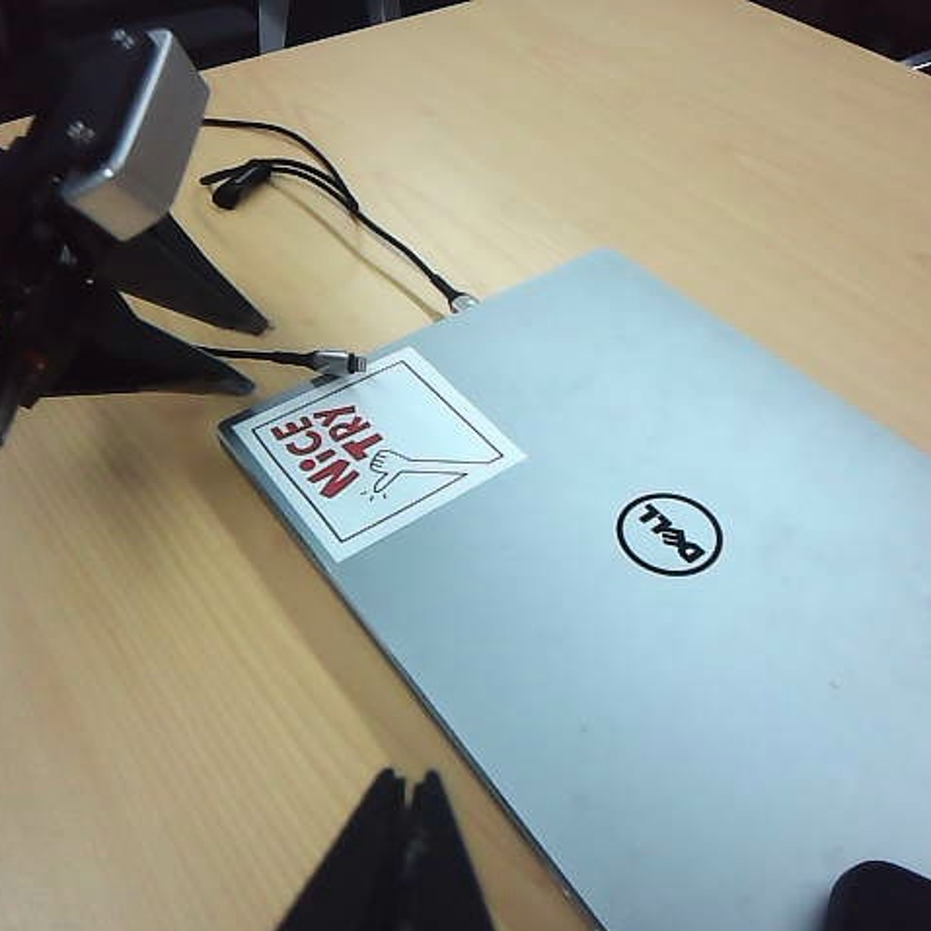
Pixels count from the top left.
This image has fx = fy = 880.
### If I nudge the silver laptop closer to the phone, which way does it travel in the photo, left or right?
Right.

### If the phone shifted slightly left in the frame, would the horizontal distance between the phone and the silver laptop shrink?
Yes.

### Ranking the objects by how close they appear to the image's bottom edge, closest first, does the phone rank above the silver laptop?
Yes.

